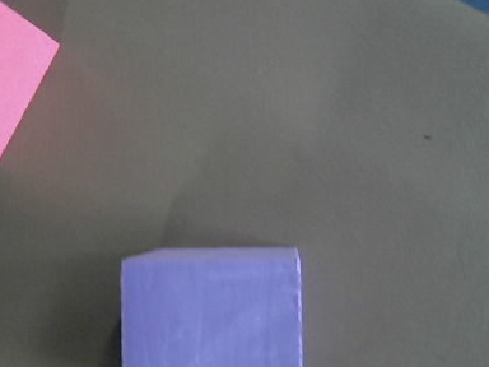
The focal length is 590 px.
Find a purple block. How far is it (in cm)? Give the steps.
Pixel: (212, 316)
Edge pixels: (122, 348), (300, 346)
Span in pixels = √((300 − 122)² + (348 − 346)²) = 178 px
Real span ≈ 5.9 cm
Distance from the camera = focal length × real span ÷ span in pixels = 590 × 5.9 ÷ 178 = 19.6 cm
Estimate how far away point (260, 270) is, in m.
0.19
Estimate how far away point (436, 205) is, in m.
0.24
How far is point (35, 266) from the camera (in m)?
0.26
